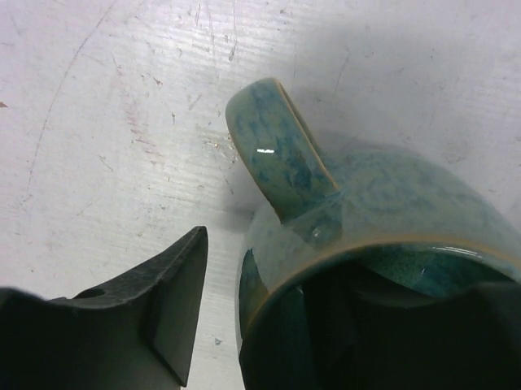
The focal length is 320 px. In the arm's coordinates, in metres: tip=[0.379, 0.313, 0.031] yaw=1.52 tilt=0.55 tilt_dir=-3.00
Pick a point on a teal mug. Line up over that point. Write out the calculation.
Teal mug: pixel (373, 203)
Going straight down, the gripper lands at: (252, 234)
Gap right in the image ≈ 0.040 m
Gap up in the image ≈ 0.036 m
Image right, in the arm's axes = (cos(yaw), sin(yaw)) = (cos(1.52), sin(1.52)) = (0.051, 0.999)
Image up, in the arm's axes = (-sin(yaw), cos(yaw)) = (-0.999, 0.051)
Move = gap right × image right + gap up × image up = 0.040 × (0.051, 0.999) + 0.036 × (-0.999, 0.051) = (-0.034, 0.042) m
Goal = tip + move = (0.379, 0.313) + (-0.034, 0.042) = (0.345, 0.355) m
Distance to move = √((-0.034)² + 0.042²) = 0.054 m
Already lined up (within 0.02 m)? 0.054 ≥ 0.02, so no
